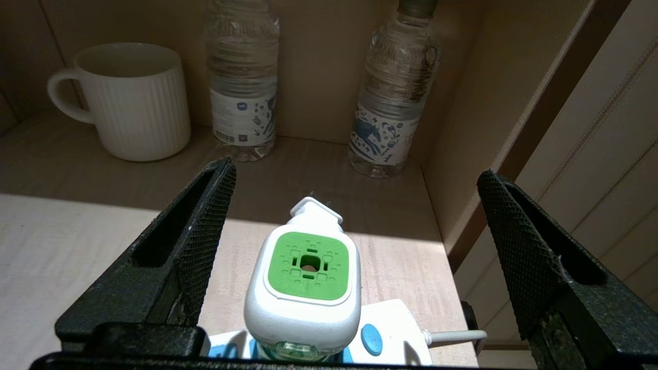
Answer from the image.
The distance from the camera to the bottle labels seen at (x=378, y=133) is 33.0 cm.
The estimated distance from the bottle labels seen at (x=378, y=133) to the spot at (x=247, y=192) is 14.3 cm.
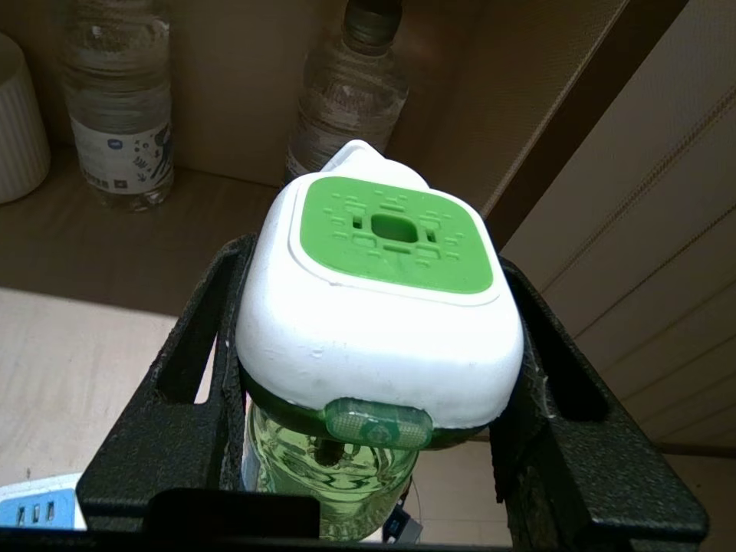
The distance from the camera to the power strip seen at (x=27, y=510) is 22.0 cm.
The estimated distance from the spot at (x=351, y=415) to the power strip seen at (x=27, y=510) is 23.5 cm.
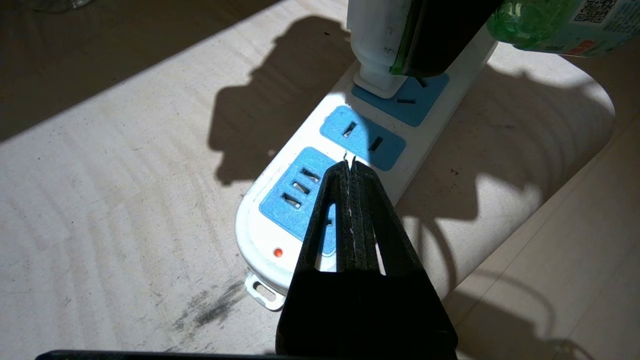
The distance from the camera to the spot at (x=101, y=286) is 14.1 cm.
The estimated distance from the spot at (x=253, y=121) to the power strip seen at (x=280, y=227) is 7.7 cm.
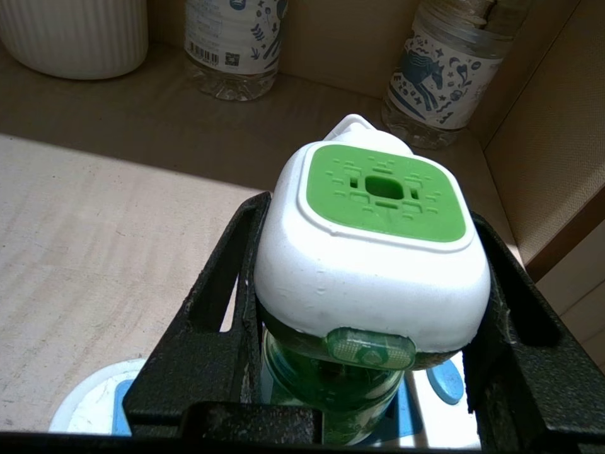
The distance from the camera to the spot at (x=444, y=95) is 26.8 cm.
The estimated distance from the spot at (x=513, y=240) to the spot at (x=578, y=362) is 20.7 cm.
